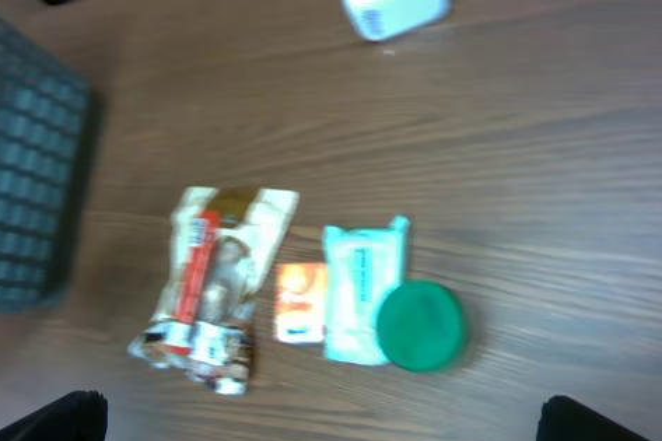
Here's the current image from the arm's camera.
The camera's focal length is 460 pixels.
Input: Please say if the snack packet at (230,221) is on the left or right of the tool.
Output: Left.
Input: Still short of the snack packet at (230,221) after the jaws advance 80 cm straight ahead? True or false?
Output: False.
